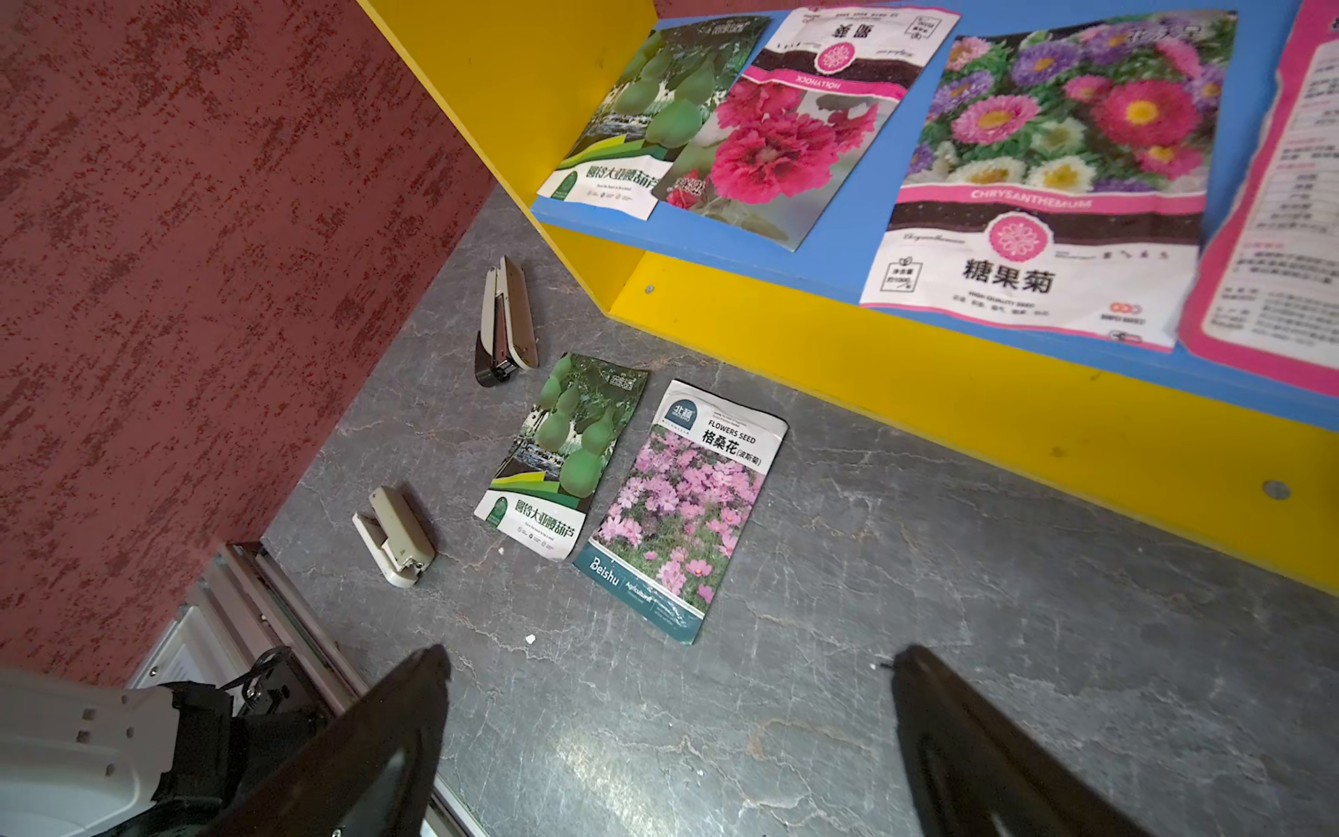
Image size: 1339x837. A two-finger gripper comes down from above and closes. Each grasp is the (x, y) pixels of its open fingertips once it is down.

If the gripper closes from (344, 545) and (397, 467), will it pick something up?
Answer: No

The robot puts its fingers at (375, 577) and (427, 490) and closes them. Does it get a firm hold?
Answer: Yes

